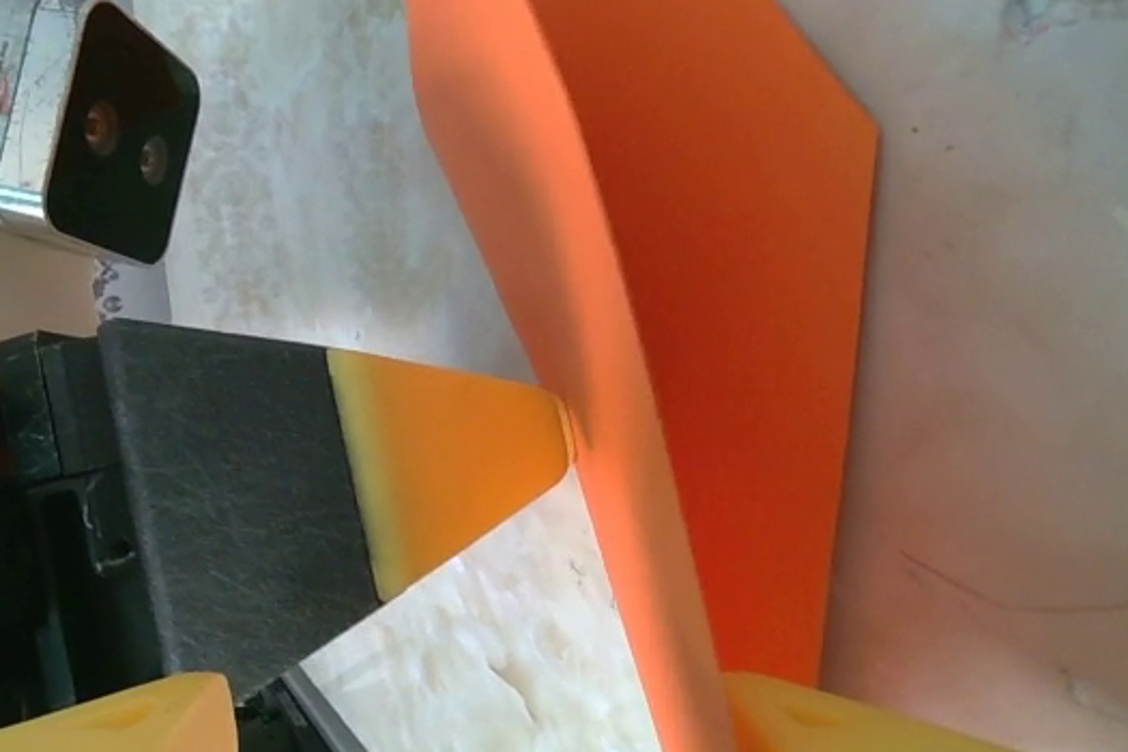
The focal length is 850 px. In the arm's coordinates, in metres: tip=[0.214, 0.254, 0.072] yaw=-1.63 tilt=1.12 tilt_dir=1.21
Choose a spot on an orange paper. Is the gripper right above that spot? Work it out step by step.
Orange paper: pixel (729, 142)
Spot straight below the gripper: (852, 601)
Offset right in the picture ≈ -0.025 m
Offset up in the picture ≈ 0.067 m
Picture right, in the arm's axes = (cos(yaw), sin(yaw)) = (cos(-1.63), sin(-1.63)) = (-0.059, -0.998)
Picture up, in the arm's axes = (-sin(yaw), cos(yaw)) = (0.998, -0.059)
Move = offset right × picture right + offset up × picture up = -0.025 × (-0.059, -0.998) + 0.067 × (0.998, -0.059) = (0.068, 0.021) m
New position = tip + move = (0.214, 0.254) + (0.068, 0.021) = (0.282, 0.275) m
Distance to move = √(0.068² + 0.021²) = 0.071 m
Lined up (within 0.02 m)? 0.071 ≥ 0.02, so no
